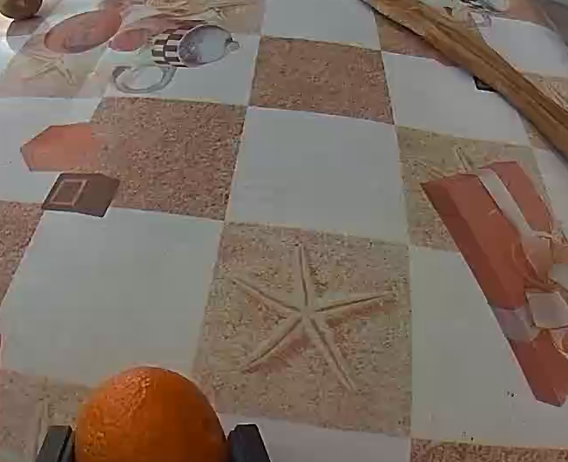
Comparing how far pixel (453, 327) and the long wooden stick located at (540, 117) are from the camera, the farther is the long wooden stick located at (540, 117).
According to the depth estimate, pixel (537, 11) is 0.321 meters from the camera.
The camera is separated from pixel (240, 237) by 0.173 meters.
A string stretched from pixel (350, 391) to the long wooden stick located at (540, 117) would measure 0.160 meters.
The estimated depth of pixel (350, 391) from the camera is 0.141 meters.
